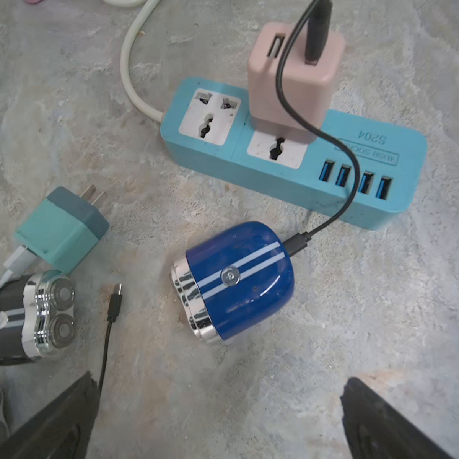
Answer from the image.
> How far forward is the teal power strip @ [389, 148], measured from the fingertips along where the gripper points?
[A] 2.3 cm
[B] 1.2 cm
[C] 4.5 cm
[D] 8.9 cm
[D]
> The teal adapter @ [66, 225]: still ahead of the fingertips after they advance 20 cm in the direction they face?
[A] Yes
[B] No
[B]
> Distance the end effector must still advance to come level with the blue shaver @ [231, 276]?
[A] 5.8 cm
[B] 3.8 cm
[A]
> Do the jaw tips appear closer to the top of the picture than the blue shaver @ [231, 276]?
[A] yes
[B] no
[B]
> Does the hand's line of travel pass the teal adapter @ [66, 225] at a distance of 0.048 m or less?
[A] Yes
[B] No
[B]
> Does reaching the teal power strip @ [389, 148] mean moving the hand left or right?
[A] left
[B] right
[B]
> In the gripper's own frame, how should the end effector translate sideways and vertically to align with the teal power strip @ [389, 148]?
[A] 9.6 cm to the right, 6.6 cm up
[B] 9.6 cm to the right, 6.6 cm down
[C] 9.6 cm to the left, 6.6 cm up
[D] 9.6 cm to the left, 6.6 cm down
[A]
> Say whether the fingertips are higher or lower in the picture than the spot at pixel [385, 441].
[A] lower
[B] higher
[B]
